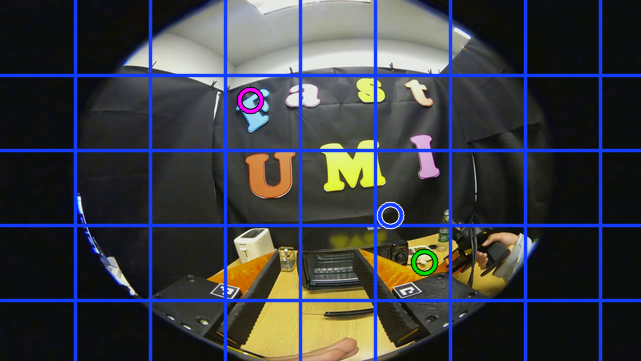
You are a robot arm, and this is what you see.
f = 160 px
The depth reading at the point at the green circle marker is 17.1 in.
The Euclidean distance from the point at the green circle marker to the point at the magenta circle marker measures 54.9 in.
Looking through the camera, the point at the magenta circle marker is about 35.2 in away.
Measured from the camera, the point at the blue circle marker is 30.4 in away.
